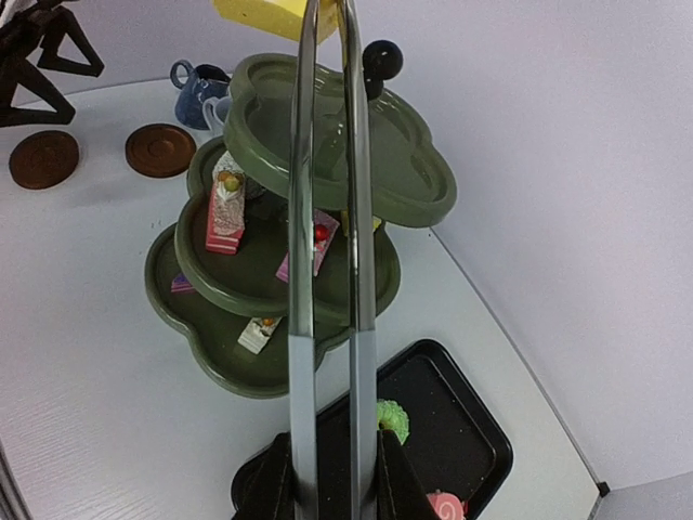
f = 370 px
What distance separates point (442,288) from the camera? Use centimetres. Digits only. 59.8
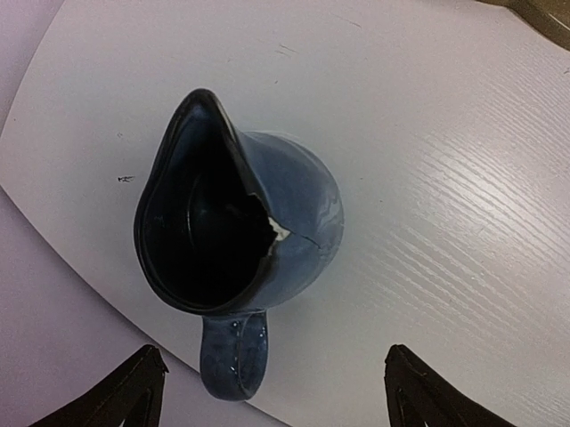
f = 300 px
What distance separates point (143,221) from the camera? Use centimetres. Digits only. 9.7
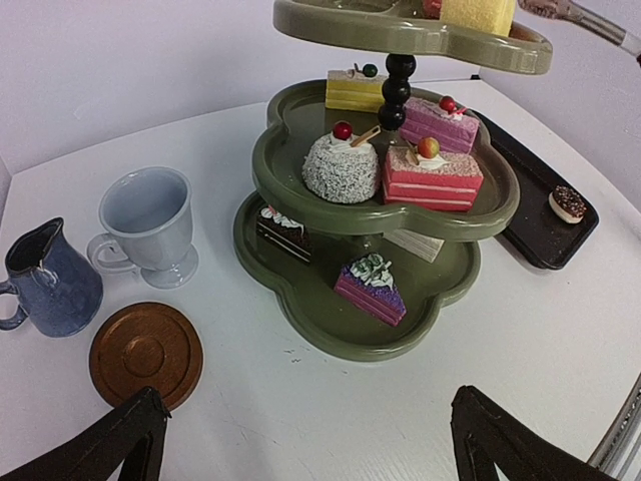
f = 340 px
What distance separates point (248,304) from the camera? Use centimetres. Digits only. 32.2
